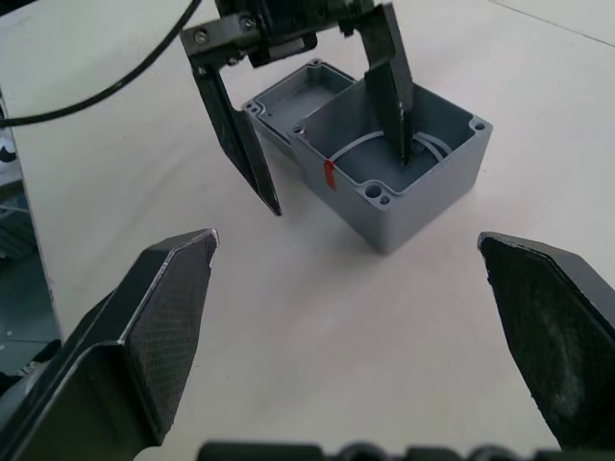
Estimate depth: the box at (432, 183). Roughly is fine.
18cm
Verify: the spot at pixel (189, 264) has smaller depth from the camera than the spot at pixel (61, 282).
yep
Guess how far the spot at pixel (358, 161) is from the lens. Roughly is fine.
24cm
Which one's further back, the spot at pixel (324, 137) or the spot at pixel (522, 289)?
the spot at pixel (324, 137)
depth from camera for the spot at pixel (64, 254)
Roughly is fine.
26cm
